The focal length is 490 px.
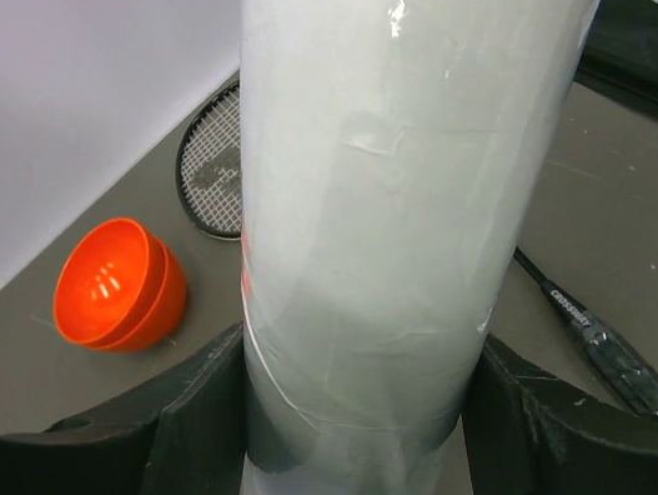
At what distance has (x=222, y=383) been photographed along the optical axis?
10.9cm

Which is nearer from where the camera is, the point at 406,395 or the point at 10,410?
the point at 406,395

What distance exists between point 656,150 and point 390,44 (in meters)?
0.348

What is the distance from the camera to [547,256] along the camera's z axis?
0.334 meters

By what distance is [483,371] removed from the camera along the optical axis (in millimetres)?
111

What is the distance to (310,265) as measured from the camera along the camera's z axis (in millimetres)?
90

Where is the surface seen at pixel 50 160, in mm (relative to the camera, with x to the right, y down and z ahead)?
(-338, -105, 611)

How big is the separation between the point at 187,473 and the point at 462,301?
0.060m

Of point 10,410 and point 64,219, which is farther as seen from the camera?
point 64,219

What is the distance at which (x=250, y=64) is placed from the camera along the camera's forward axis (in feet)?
0.285

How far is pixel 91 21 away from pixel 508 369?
0.608 metres

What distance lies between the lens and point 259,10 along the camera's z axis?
0.081 meters

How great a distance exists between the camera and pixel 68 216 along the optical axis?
0.650 metres

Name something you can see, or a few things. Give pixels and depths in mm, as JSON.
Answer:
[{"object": "tube", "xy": [385, 219], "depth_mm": 82}]

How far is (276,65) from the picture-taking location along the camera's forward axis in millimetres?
81

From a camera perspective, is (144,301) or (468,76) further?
(144,301)

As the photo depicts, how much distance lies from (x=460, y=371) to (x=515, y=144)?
2.01 inches

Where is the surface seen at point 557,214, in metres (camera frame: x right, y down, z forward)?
(0.166, -0.024, 0.346)
